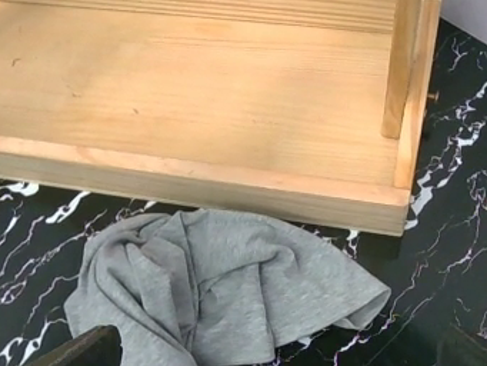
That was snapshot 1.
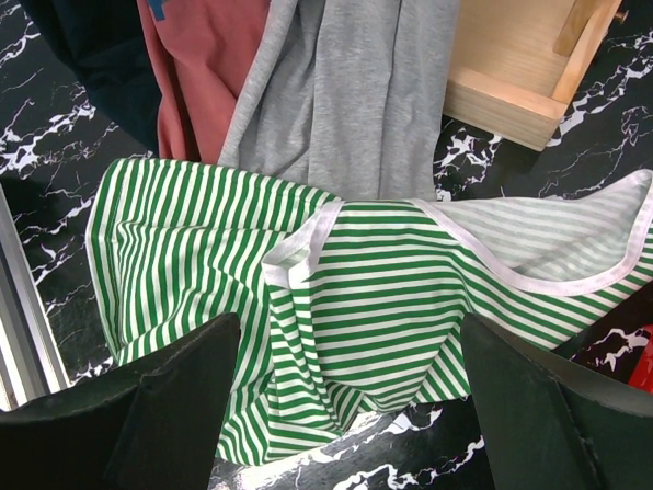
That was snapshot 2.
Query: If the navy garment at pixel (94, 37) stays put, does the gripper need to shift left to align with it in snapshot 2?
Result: Yes.
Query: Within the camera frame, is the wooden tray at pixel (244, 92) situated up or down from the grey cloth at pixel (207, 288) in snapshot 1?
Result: up
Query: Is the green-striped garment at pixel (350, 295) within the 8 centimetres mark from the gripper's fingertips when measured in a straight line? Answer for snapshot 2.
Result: No.
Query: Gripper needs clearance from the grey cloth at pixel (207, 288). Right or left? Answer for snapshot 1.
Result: right
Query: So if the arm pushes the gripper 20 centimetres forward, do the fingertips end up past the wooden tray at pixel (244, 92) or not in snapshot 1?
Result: No.
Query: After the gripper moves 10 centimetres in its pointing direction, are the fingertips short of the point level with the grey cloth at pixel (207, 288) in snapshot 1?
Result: Yes.
